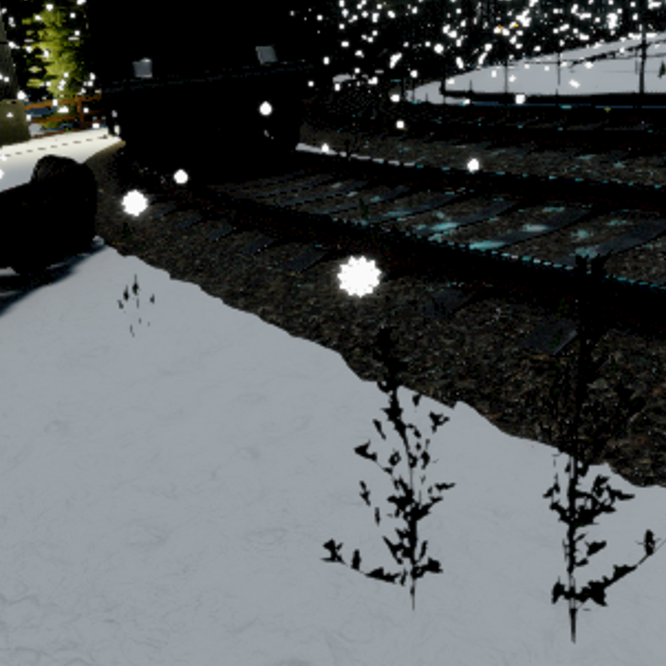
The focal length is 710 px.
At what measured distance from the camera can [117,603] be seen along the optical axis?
2229 mm

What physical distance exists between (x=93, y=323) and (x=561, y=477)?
138 inches

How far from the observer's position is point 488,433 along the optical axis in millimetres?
3029

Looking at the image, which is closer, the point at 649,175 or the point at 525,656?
the point at 525,656

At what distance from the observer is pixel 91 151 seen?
19.1 meters

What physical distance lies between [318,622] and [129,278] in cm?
448

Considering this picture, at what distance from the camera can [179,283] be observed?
570 cm

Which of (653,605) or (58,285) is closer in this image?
(653,605)

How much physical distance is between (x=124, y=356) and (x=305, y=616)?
2581mm

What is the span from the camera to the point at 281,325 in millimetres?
4522

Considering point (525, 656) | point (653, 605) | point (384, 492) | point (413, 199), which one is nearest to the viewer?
point (525, 656)

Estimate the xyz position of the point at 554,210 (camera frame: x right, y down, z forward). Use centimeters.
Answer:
(193, -107, 628)

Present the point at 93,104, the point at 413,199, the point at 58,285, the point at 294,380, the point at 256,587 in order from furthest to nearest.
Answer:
the point at 93,104, the point at 413,199, the point at 58,285, the point at 294,380, the point at 256,587

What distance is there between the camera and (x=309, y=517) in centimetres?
260

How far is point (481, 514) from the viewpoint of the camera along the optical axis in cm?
251

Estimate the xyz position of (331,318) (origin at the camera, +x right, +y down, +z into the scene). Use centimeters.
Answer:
(-2, -9, 444)

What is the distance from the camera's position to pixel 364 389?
3.55 meters

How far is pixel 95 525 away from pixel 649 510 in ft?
6.54

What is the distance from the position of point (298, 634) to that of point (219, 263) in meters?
4.27

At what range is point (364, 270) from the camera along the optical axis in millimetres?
2215

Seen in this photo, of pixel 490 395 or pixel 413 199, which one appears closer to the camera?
pixel 490 395

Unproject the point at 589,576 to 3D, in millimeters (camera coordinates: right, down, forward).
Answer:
(773, 738, 2164)

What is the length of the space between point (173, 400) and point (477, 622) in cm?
208
